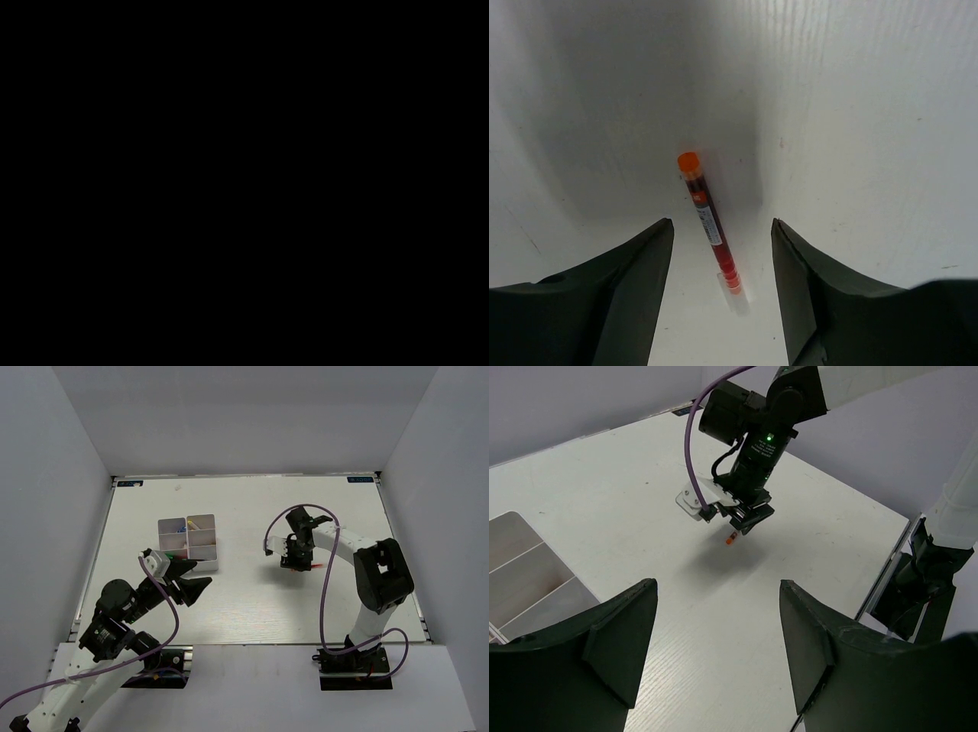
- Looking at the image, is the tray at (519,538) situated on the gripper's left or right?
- Left.
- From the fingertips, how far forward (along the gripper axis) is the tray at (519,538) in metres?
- 0.163 meters.
